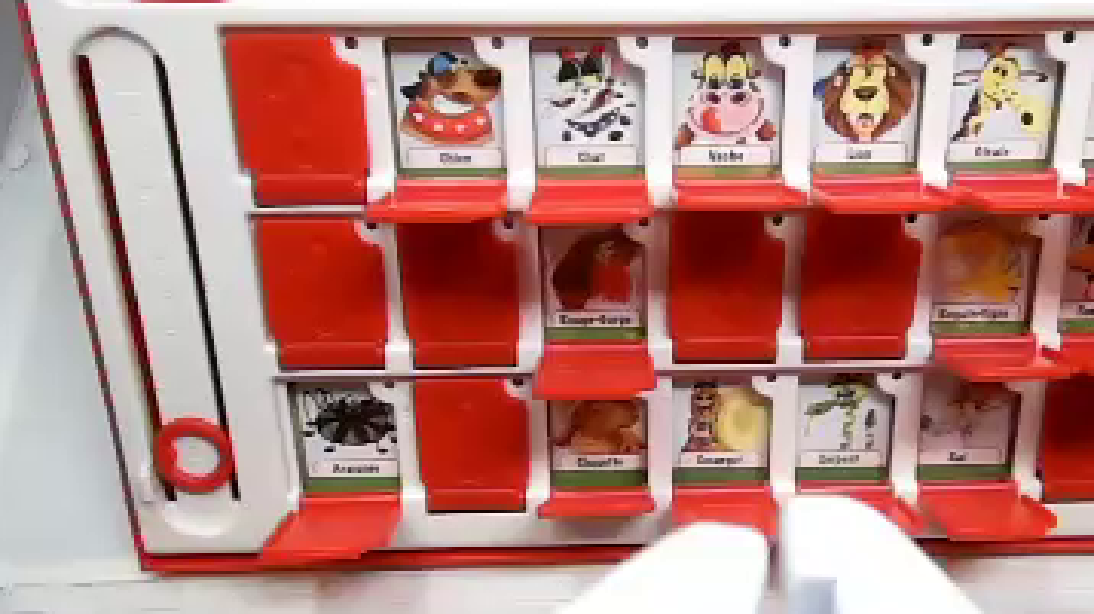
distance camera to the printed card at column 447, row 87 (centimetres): 24
